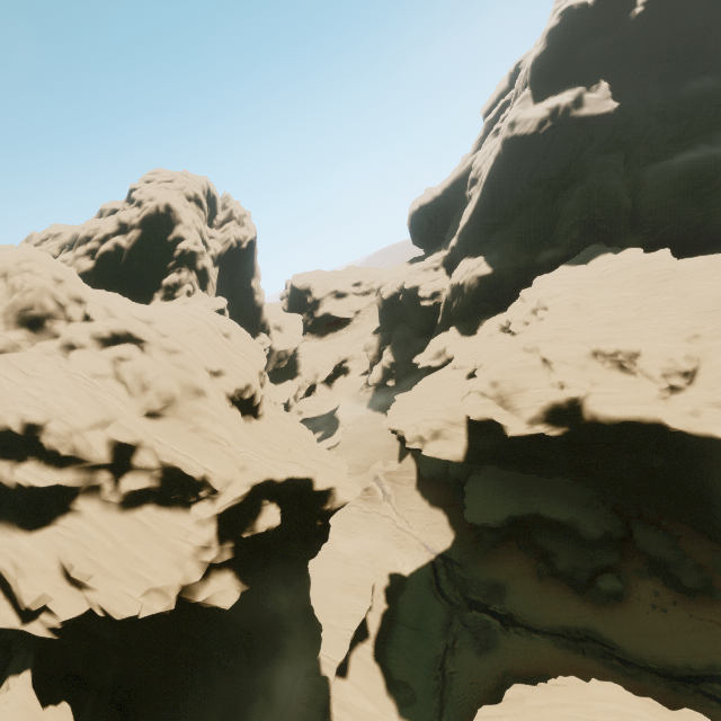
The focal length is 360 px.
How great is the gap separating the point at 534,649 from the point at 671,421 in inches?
853

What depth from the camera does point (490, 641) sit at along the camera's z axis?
31969 mm

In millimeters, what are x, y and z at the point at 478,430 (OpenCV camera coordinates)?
(10613, 6348, 32500)

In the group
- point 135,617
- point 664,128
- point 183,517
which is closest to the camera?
point 135,617

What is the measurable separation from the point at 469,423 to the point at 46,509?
32104mm

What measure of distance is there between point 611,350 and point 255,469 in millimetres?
28574

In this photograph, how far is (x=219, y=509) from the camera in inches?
949

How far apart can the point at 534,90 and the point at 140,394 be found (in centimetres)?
6421

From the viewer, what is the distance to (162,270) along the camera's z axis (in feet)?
148

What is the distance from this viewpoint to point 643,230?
1700 inches

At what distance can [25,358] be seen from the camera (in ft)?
95.3

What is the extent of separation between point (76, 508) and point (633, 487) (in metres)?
38.6

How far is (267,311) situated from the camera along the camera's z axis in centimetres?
7212

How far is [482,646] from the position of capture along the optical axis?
1256 inches

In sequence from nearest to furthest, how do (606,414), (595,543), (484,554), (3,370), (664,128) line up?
(606,414) → (3,370) → (595,543) → (484,554) → (664,128)

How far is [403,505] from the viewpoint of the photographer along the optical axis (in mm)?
48812

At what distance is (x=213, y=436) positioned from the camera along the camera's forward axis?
88.4 ft

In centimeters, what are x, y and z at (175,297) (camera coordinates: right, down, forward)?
(-2276, -768, 4428)

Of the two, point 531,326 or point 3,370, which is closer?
point 3,370

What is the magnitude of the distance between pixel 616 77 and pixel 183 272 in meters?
61.7

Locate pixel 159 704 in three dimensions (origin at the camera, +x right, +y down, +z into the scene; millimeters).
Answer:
(-11758, 20123, 21078)

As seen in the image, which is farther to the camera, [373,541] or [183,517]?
[373,541]
